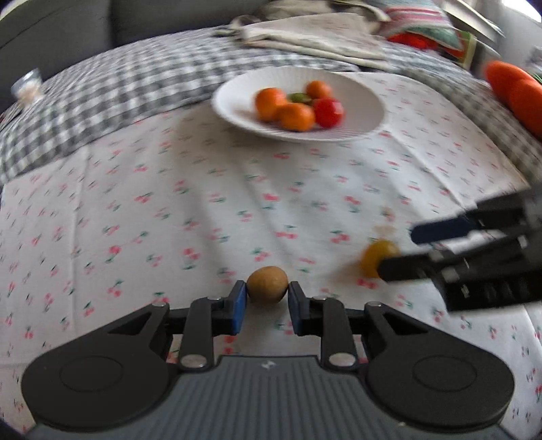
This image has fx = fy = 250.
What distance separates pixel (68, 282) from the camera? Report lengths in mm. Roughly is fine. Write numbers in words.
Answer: one hundred seventy-seven millimetres
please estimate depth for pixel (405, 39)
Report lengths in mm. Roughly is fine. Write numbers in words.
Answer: five hundred twenty-one millimetres
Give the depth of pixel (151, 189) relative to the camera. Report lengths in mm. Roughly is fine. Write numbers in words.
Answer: two hundred forty-one millimetres
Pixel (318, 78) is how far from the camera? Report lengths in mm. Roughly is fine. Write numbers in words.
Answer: three hundred thirty-two millimetres
